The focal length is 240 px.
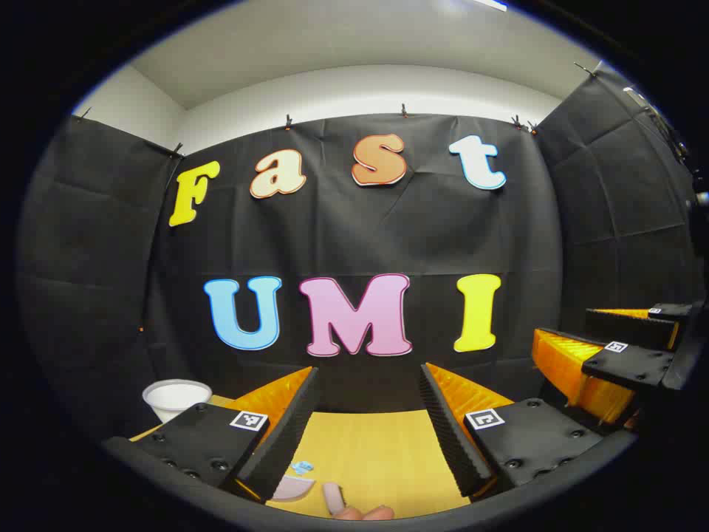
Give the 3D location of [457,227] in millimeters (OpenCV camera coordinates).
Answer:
(351, -149, 744)

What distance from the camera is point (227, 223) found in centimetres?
83.9

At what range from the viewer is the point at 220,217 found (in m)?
0.84

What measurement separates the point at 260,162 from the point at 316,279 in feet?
1.98

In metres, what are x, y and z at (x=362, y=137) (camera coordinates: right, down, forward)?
(0.024, -0.579, 0.814)

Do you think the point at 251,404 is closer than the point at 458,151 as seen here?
Yes

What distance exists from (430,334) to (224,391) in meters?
0.93

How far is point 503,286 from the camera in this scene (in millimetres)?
725

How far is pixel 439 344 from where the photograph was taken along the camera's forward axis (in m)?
0.74

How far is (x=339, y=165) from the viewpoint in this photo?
813 mm

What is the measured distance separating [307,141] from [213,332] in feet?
3.19

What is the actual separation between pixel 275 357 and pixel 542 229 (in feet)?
3.83

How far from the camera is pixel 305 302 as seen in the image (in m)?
0.80

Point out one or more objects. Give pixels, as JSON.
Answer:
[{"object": "wooden desktop", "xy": [374, 451]}, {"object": "white bin", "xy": [175, 395]}]

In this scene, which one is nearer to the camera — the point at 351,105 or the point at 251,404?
the point at 251,404

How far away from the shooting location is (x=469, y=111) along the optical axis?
0.80 meters

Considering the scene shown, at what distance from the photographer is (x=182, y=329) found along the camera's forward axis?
0.82 metres

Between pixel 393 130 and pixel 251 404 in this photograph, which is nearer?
pixel 251 404
